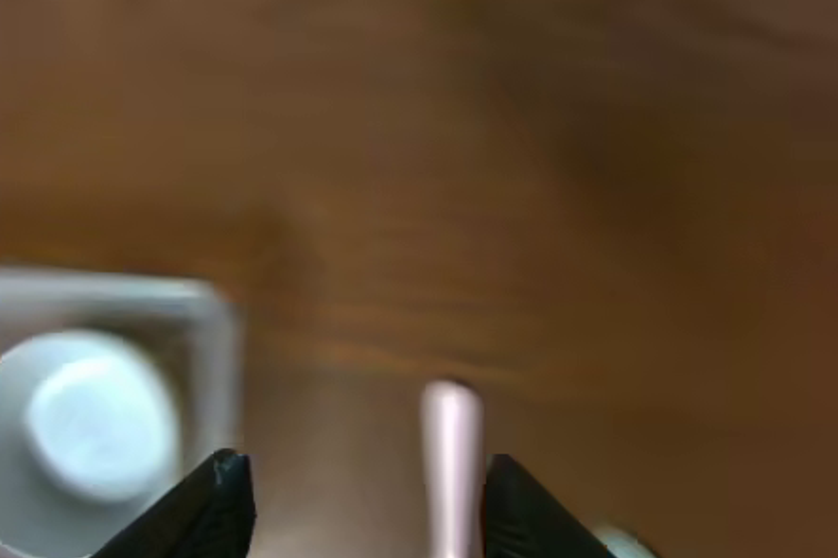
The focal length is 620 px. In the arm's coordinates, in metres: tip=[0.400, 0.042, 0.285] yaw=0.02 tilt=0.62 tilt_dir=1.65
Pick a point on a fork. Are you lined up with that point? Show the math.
Fork: at (451, 496)
Where the gripper would land if lowered straight down: (381, 423)
Gap right in the image ≈ 0.043 m
Gap up in the image ≈ -0.043 m
Image right, in the arm's axes = (cos(yaw), sin(yaw)) = (cos(0.02), sin(0.02)) = (1.000, 0.020)
Image up, in the arm's axes = (-sin(yaw), cos(yaw)) = (-0.020, 1.000)
Move = gap right * image right + gap up * image up = 0.043 * (1.000, 0.020) + (-0.043) * (-0.020, 1.000) = (0.044, -0.042) m
Goal = tip + move = (0.400, 0.042) + (0.044, -0.042) = (0.444, 0.000) m
Distance to move = sqrt(0.044^2 + (-0.042)^2) = 0.061 m
Lined up (within 0.02 m)? 0.061 >= 0.02, so no
